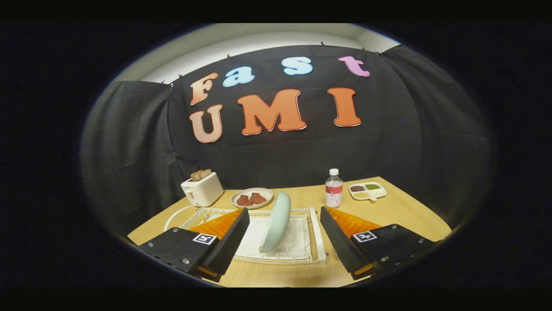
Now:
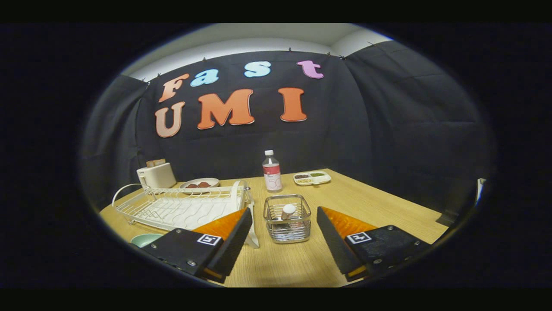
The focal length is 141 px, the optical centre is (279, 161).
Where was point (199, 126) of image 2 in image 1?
[244, 132]
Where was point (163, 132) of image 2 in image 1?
[203, 137]
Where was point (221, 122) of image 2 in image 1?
[269, 128]
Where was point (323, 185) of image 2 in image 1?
[378, 200]
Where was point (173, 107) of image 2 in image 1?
[209, 110]
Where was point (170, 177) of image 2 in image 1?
[218, 187]
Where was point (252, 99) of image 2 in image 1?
[301, 101]
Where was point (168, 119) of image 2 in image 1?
[206, 123]
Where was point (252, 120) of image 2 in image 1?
[303, 125]
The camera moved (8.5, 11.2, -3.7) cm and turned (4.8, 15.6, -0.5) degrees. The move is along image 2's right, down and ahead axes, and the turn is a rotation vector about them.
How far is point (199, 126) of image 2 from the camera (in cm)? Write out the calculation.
In image 1: (244, 132)
Lens distortion: too large to triangulate
Depth by eye ≈ 71.3 cm
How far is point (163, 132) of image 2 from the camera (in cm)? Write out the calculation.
In image 1: (203, 137)
Lens distortion: too large to triangulate
Depth by eye ≈ 68.9 cm
